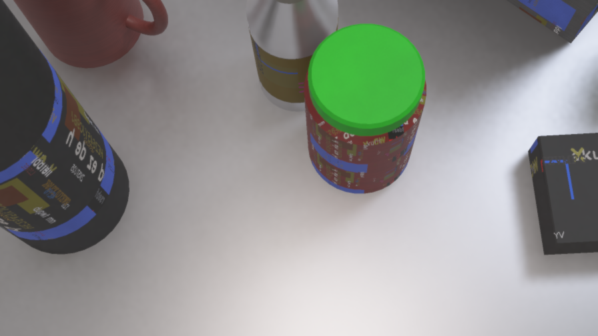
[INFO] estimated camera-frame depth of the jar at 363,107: 426 mm.
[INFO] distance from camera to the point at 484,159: 537 mm.
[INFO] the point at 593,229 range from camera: 487 mm.
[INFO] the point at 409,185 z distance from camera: 533 mm.
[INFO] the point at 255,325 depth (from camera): 504 mm.
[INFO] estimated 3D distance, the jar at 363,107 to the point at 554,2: 202 mm.
